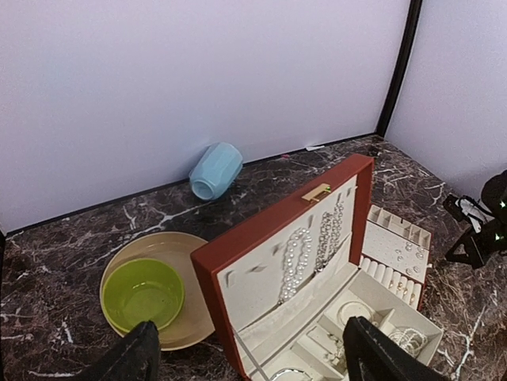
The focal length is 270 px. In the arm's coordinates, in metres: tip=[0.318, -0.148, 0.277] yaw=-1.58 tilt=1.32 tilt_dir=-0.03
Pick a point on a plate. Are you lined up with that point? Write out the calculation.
Plate: at (190, 317)
Where the gripper would land, going straight down: below the image
Offset right in the image ≈ -0.061 m
Offset up in the image ≈ 0.122 m
Image right, in the arm's axes = (cos(yaw), sin(yaw)) = (cos(-1.58), sin(-1.58)) = (-0.009, -1.000)
Image up, in the arm's axes = (-sin(yaw), cos(yaw)) = (1.000, -0.009)
Move = offset right × image right + offset up × image up = -0.061 × (-0.009, -1.000) + 0.122 × (1.000, -0.009) = (0.123, 0.060) m
New position = tip + move = (0.318, -0.148) + (0.123, 0.060) = (0.441, -0.088) m
Length of the move = √(0.123² + 0.060²) = 0.137 m
Lined up (within 0.02 m)? 0.137 ≥ 0.02, so no
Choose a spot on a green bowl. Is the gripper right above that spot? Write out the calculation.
Green bowl: at (142, 294)
Where the gripper would land, going straight down: below the image
Offset right in the image ≈ -0.133 m
Offset up in the image ≈ 0.145 m
Image right, in the arm's axes = (cos(yaw), sin(yaw)) = (cos(-1.58), sin(-1.58)) = (-0.009, -1.000)
Image up, in the arm's axes = (-sin(yaw), cos(yaw)) = (1.000, -0.009)
Move = offset right × image right + offset up × image up = -0.133 × (-0.009, -1.000) + 0.145 × (1.000, -0.009) = (0.146, 0.132) m
New position = tip + move = (0.318, -0.148) + (0.146, 0.132) = (0.464, -0.016) m
Length of the move = √(0.146² + 0.132²) = 0.197 m
Lined up (within 0.02 m)? 0.197 ≥ 0.02, so no
